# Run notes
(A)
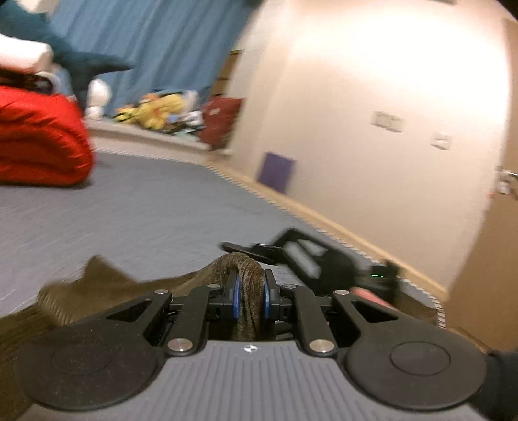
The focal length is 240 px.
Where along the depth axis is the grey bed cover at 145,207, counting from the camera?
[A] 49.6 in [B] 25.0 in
B
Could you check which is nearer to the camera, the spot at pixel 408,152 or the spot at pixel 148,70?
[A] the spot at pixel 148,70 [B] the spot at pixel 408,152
B
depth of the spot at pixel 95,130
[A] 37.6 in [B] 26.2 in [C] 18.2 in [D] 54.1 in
A
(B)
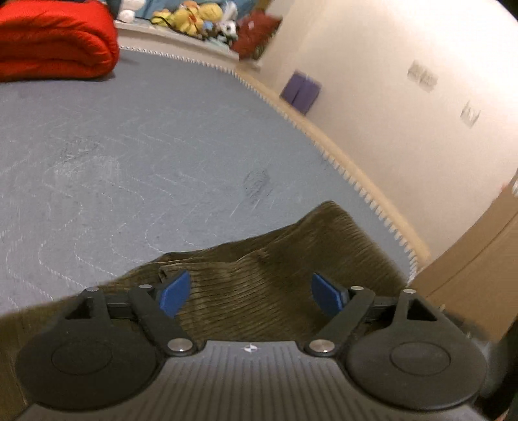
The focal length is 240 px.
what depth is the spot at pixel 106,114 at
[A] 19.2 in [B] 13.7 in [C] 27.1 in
A
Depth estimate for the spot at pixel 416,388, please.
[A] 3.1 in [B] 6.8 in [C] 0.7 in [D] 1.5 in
D
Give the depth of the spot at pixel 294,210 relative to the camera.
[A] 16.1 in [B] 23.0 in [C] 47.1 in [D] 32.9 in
B
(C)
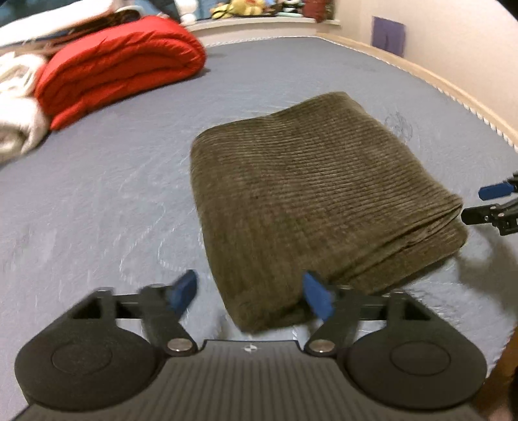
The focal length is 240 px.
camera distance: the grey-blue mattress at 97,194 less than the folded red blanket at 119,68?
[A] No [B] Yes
B
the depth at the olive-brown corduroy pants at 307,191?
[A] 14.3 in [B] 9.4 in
B
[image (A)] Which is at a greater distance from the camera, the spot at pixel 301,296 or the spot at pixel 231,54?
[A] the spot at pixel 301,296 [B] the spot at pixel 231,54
B
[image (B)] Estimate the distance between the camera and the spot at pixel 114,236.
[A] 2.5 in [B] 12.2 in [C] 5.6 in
B
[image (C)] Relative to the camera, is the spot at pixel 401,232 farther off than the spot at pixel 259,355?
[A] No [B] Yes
B
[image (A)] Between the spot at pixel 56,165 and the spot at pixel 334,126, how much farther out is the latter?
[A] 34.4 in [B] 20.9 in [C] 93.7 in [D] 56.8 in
A
